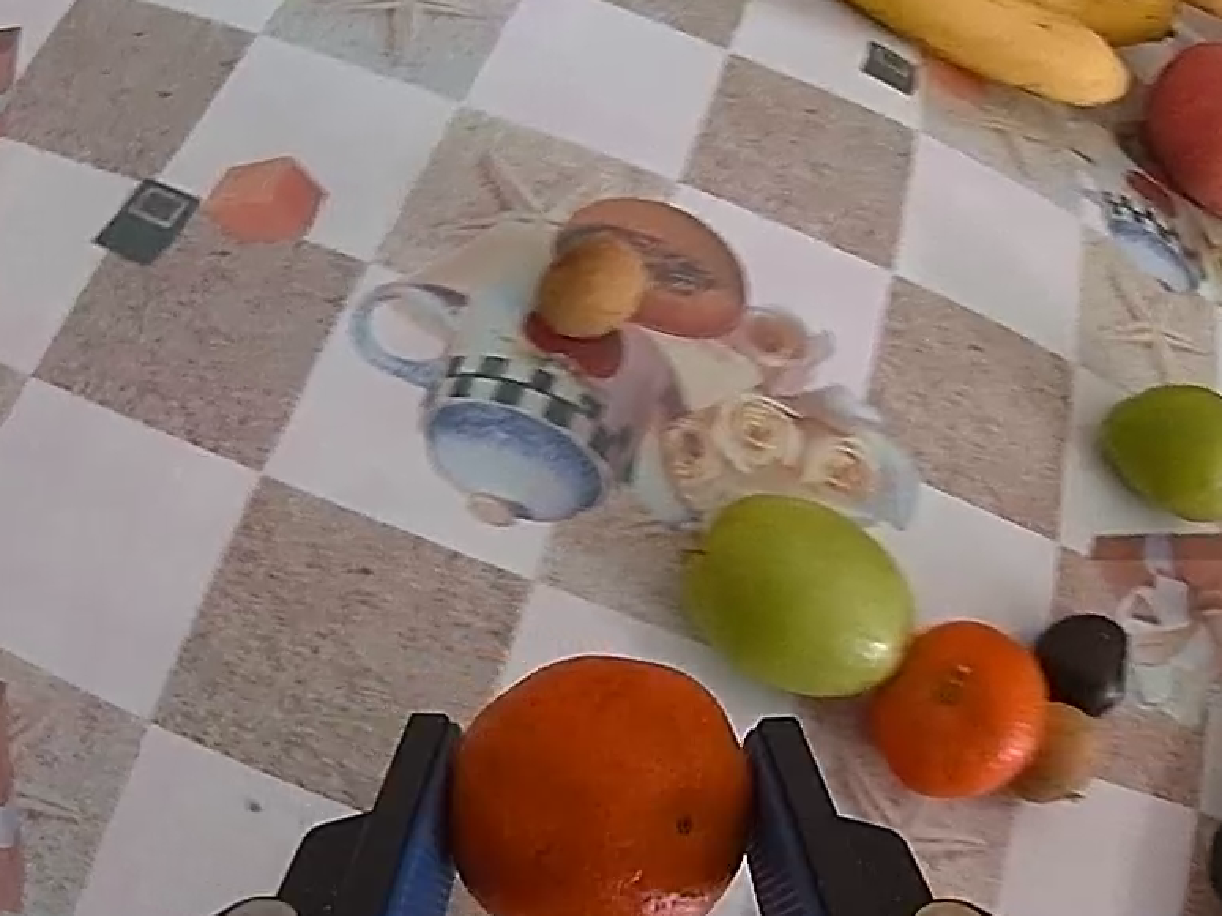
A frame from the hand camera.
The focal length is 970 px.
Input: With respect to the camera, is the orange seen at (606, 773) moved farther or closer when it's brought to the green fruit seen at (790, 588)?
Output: Farther.
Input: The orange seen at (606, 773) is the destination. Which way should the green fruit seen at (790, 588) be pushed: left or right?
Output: Left.
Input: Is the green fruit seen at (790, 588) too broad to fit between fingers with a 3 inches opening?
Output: Nope.
